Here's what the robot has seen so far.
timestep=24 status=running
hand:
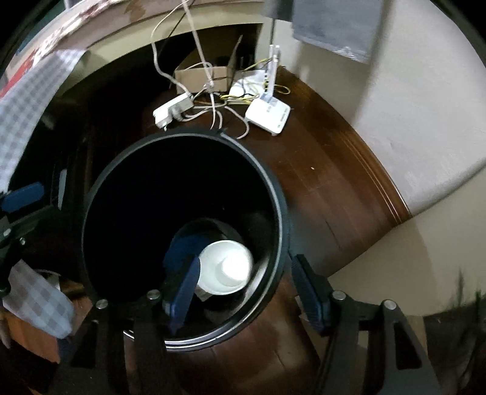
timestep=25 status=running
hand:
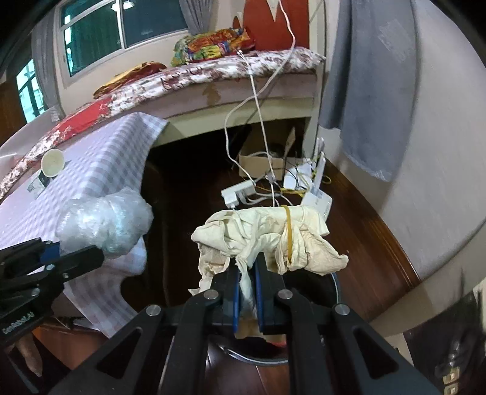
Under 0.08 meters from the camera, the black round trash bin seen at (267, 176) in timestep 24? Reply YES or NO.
NO.
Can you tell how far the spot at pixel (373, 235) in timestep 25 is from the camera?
The depth of the spot at pixel (373, 235) in timestep 25 is 0.586 meters.
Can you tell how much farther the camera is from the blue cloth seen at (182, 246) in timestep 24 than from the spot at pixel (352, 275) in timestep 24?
The depth gap between the spot at pixel (352, 275) in timestep 24 and the farther blue cloth seen at (182, 246) in timestep 24 is 0.106 meters.
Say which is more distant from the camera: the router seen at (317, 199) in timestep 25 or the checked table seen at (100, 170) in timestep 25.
Looking at the router seen at (317, 199) in timestep 25 and the checked table seen at (100, 170) in timestep 25, the one further back is the router.
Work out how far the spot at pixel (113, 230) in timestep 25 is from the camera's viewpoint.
In camera coordinates, the spot at pixel (113, 230) in timestep 25 has a depth of 0.112 meters.
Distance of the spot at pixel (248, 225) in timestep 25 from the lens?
Seen from the camera, the spot at pixel (248, 225) in timestep 25 lies at a depth of 0.123 meters.
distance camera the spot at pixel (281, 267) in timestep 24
The camera sees the spot at pixel (281, 267) in timestep 24 at a depth of 0.150 meters.
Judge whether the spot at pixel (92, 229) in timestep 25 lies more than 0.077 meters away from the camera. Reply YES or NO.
YES.
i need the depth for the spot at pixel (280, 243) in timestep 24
Measured from the camera, the spot at pixel (280, 243) in timestep 24 is 0.156 meters away.
